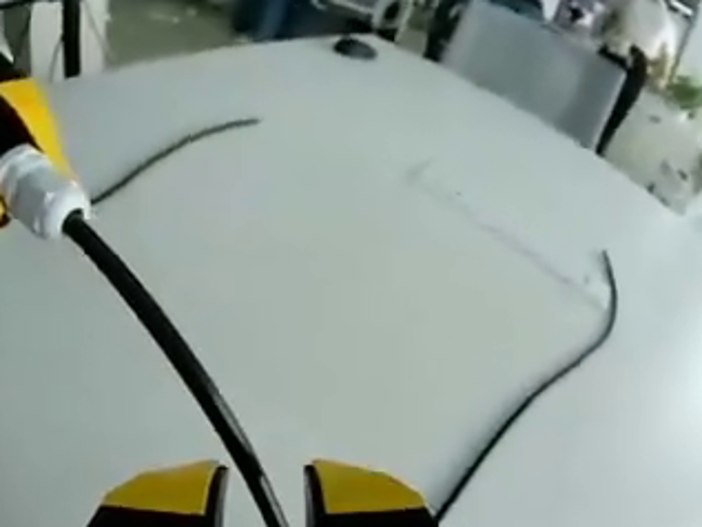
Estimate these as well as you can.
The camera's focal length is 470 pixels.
Judging by depth only, is the spot at pixel (266, 54) nearer to the viewer than the spot at pixel (224, 69)?
no

Is it more than 20 cm from the camera to the gland near (43, 193)?
no

What's the depth to the spot at pixel (162, 69)? Roughly is fine.
65 cm

How far does the gland near (43, 193) sit from the spot at pixel (406, 109)? Roughly is fine.
75 cm

Determine whether the spot at pixel (388, 16) is positioned farther from the camera than the spot at pixel (284, 384).
yes

Could you estimate how far the spot at pixel (452, 514) is from the camera? Roughly is fine.
27 cm

